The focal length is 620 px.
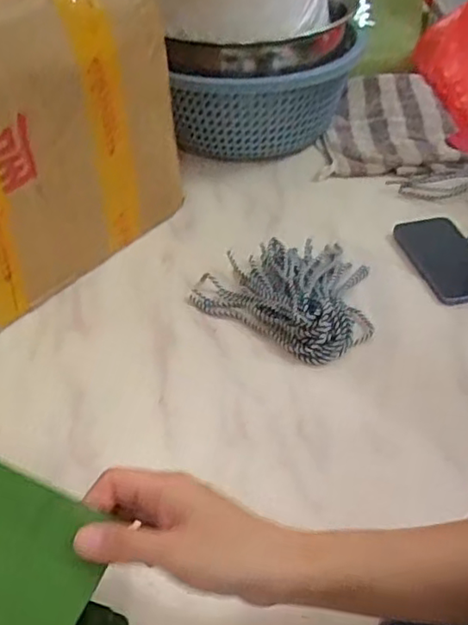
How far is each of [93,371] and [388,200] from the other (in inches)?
17.34

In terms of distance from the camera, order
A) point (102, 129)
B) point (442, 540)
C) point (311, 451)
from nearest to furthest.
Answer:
point (442, 540) → point (311, 451) → point (102, 129)

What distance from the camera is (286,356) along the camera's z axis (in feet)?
1.899

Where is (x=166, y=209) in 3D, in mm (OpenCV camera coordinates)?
(-78, -114, 776)

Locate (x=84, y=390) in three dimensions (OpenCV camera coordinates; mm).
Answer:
(-135, 73, 564)

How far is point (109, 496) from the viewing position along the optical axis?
1.103 ft

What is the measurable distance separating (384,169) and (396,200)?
2.53 inches

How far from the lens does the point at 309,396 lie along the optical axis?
53.9 cm

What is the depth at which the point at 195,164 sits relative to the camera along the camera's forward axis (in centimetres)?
88.5

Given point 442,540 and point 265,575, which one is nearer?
point 265,575

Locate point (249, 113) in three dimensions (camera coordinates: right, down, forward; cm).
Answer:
(2.1, -23.5, 82.7)

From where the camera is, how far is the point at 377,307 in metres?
0.634

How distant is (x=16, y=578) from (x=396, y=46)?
1036mm

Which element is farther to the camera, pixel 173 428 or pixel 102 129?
pixel 102 129

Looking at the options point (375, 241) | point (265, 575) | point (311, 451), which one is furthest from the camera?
point (375, 241)

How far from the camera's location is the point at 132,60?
66.3 centimetres

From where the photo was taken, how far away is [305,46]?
81.1cm

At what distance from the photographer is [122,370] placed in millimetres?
582

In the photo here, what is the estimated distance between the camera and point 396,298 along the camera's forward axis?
0.647m

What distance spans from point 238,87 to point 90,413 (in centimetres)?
44.5

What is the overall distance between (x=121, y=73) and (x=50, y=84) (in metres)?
0.084

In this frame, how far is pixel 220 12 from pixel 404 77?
35.6 cm
